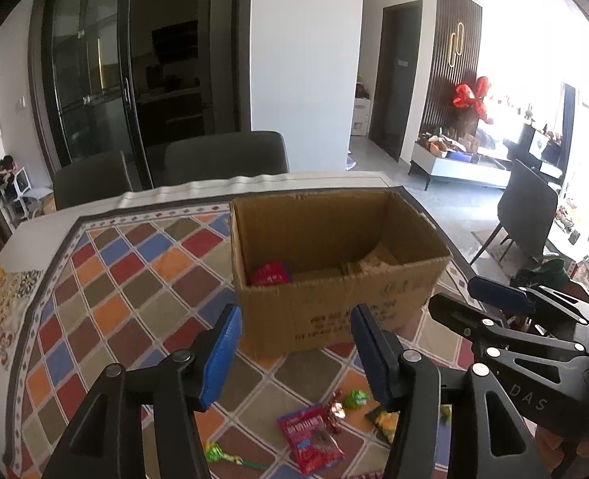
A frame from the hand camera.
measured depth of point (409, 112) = 2.247 metres
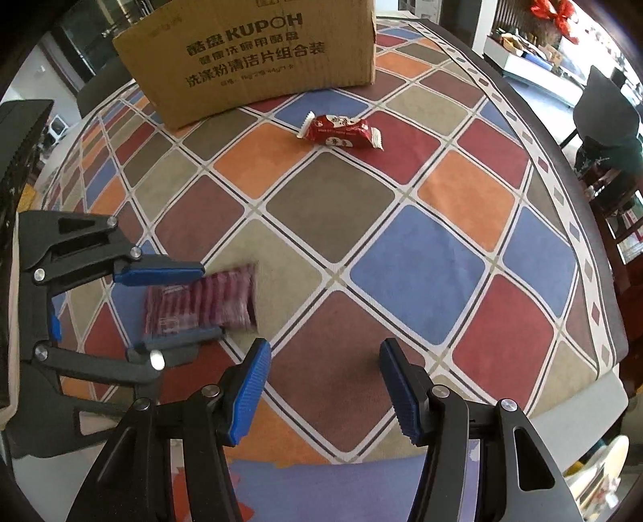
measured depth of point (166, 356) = 0.101 metres
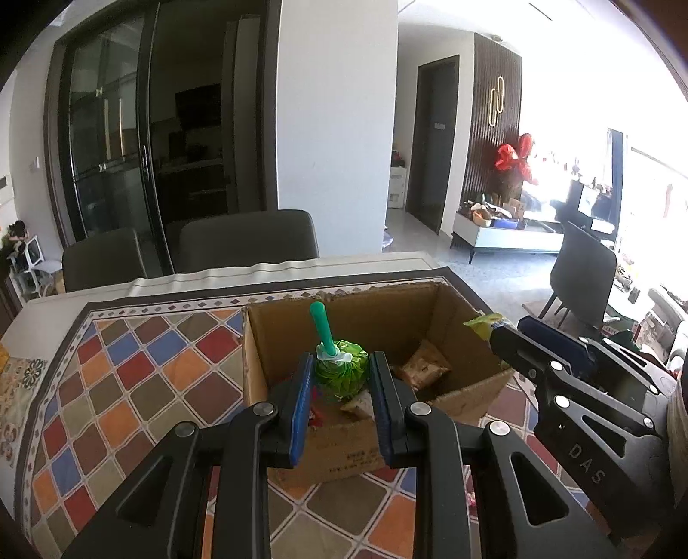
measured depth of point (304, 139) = 1.112 metres
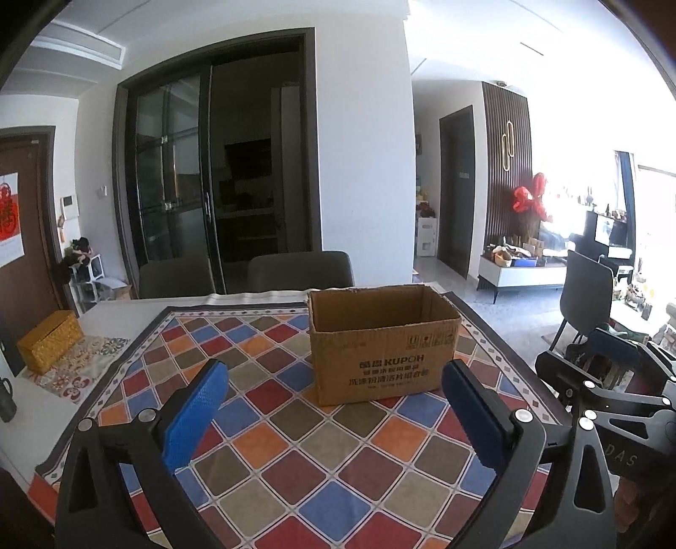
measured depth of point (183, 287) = 0.923 metres
